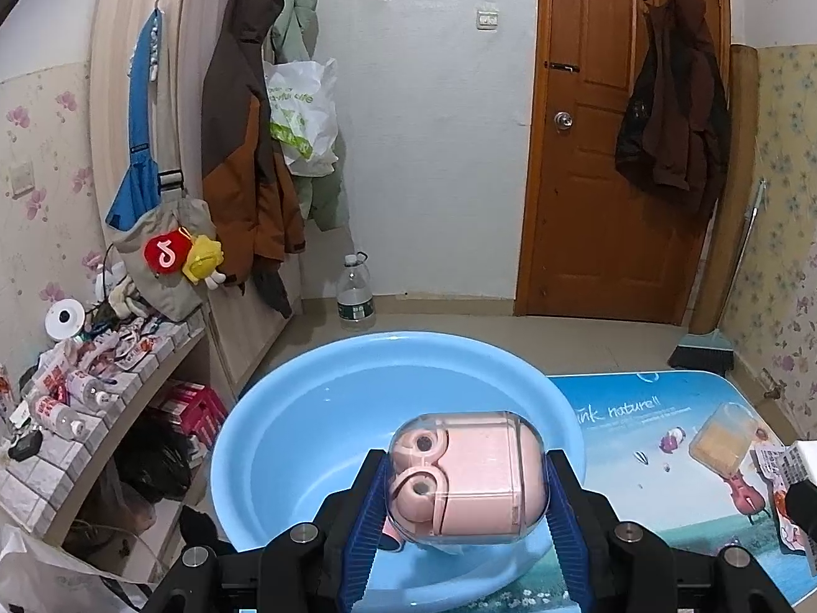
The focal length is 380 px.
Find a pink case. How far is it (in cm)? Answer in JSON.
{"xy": [468, 479], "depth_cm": 9.9}
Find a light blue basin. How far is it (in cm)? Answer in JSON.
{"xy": [296, 439], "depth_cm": 30.0}
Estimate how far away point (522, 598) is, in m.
0.236
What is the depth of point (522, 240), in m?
1.569
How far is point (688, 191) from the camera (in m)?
1.222
